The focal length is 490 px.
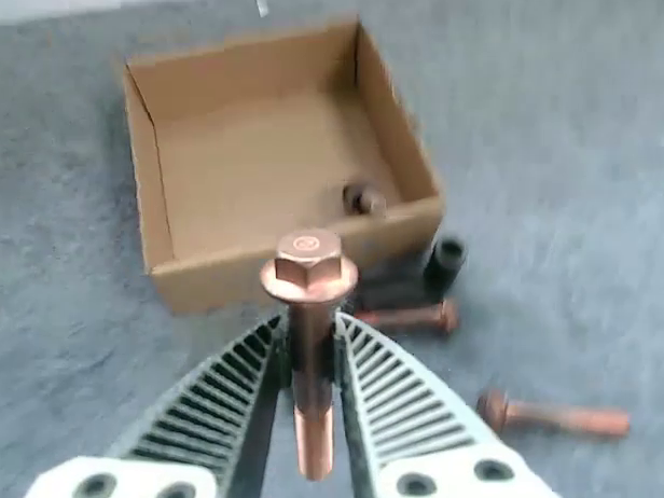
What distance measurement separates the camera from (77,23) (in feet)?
1.293

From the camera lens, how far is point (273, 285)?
10.9 centimetres

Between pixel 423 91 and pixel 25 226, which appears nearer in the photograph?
pixel 25 226

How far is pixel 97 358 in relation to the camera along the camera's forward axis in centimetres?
26.2

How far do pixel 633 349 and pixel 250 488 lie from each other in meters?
0.246

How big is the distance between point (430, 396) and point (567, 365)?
0.648 ft

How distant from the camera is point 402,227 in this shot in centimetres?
25.3

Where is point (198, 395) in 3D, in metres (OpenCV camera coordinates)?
(-0.027, 0.029, 0.098)

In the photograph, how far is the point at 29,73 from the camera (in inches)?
14.54

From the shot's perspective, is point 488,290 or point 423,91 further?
point 423,91

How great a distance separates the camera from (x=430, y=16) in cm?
38.9

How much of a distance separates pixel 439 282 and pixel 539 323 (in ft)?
0.193

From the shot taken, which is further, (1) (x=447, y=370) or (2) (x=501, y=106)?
(2) (x=501, y=106)

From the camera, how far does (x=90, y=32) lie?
38.9 cm

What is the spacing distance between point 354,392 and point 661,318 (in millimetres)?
248

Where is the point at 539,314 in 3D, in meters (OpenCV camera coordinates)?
(0.115, 0.036, 0.272)

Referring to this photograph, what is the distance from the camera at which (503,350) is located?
0.861 feet

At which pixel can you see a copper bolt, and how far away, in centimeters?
[308, 274], 10.5 centimeters
